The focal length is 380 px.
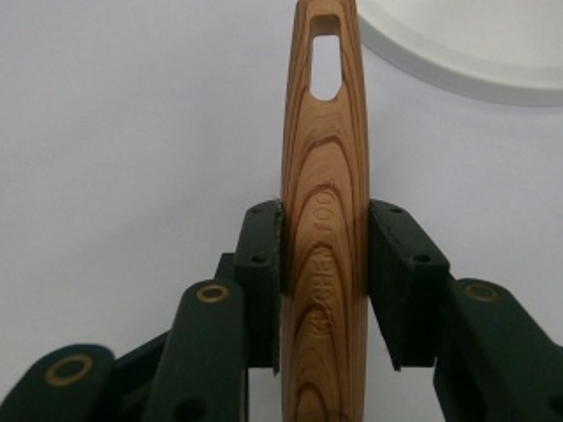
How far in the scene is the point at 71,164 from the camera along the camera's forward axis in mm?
162

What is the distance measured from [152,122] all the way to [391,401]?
0.483 feet

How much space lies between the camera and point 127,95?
0.562ft

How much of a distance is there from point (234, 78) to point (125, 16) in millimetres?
64

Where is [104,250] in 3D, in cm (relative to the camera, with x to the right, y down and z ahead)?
(-7.0, 1.6, 15.1)

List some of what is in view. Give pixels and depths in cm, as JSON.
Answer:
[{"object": "wooden utensil handle", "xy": [326, 176], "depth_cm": 9.4}]

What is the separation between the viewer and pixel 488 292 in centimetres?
7.0

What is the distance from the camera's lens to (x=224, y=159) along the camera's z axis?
0.532 feet

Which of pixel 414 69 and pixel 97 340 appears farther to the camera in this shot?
pixel 414 69

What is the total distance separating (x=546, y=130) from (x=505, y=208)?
4.2cm

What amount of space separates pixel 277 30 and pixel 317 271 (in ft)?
0.44

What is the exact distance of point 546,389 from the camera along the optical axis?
0.05 metres

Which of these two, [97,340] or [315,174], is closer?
[315,174]

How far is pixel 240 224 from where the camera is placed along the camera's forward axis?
15.4 cm

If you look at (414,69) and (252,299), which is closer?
(252,299)

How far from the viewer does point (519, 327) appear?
0.199ft

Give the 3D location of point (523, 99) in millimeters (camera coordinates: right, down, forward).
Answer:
(105, -49, 164)

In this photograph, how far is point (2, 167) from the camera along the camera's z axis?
16.2cm
